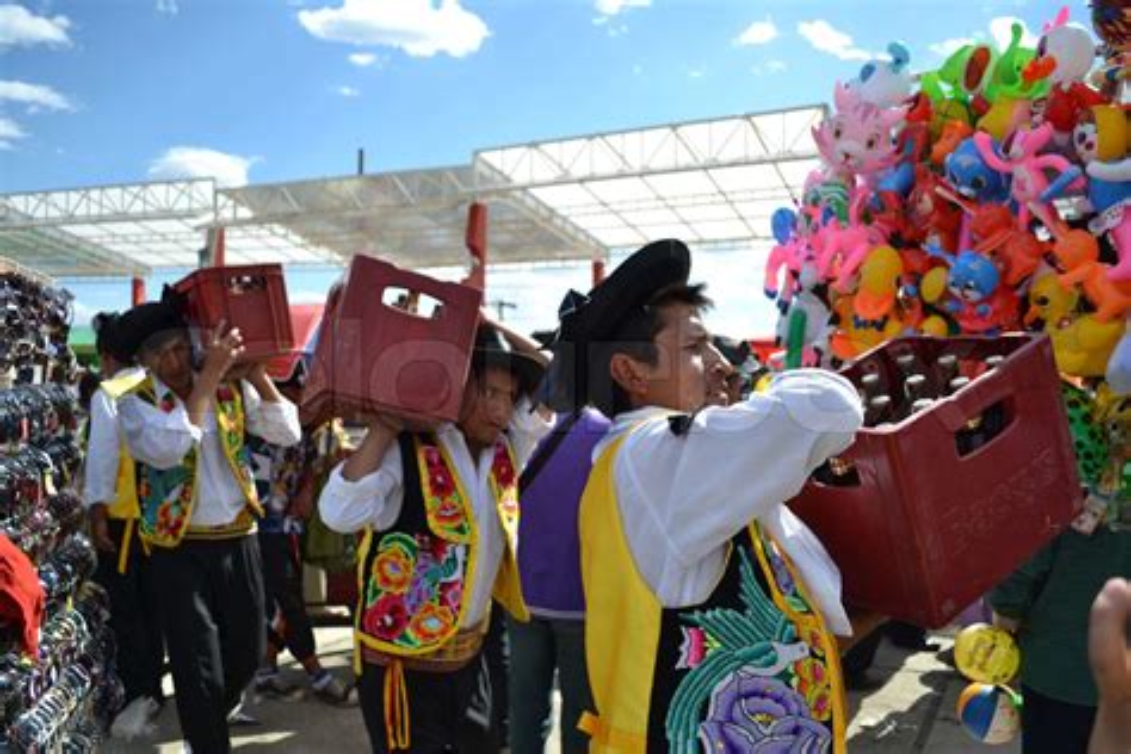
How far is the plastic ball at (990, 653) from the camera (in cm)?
258.8
